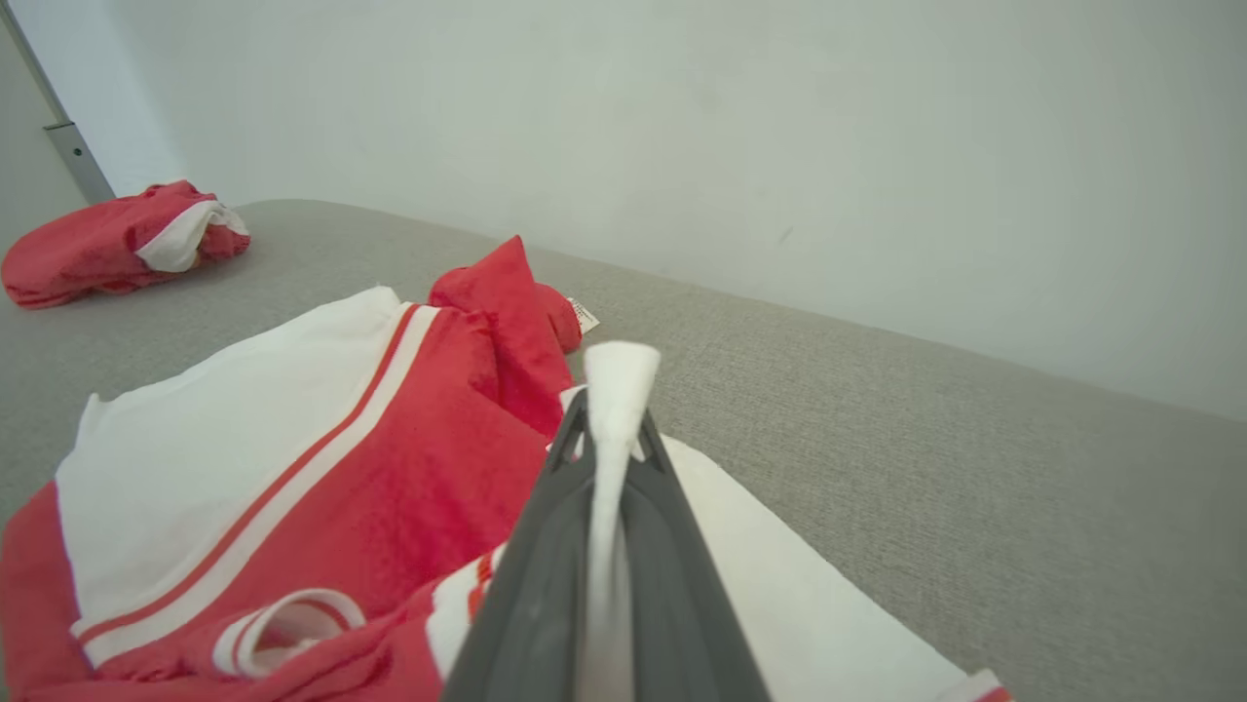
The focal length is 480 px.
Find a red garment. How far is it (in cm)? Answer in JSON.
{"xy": [101, 250], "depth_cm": 28.9}
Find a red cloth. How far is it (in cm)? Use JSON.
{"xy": [413, 505], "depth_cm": 16.5}
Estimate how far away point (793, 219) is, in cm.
45.6
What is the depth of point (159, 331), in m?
0.288
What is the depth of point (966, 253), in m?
0.407
